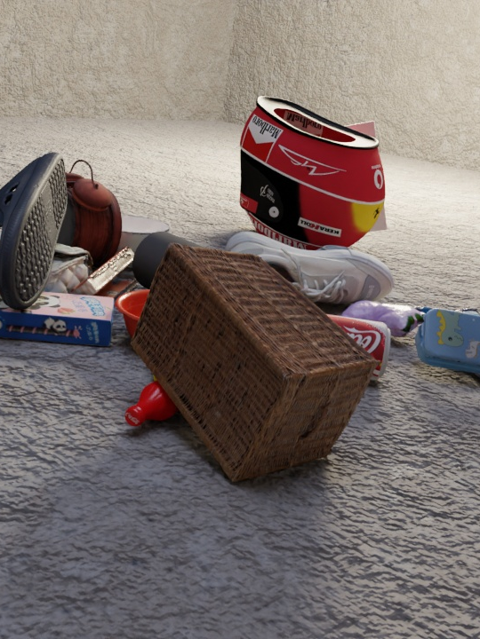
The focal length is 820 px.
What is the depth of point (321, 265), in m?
1.06
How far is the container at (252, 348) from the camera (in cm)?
70.7
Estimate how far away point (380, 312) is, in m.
1.01
